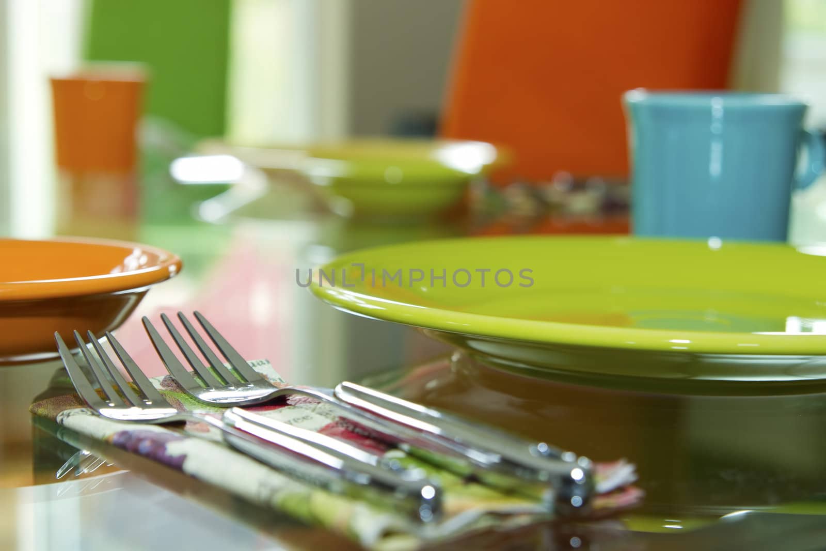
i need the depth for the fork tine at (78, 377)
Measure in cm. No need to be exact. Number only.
47
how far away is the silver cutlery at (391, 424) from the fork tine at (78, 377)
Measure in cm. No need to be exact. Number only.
12
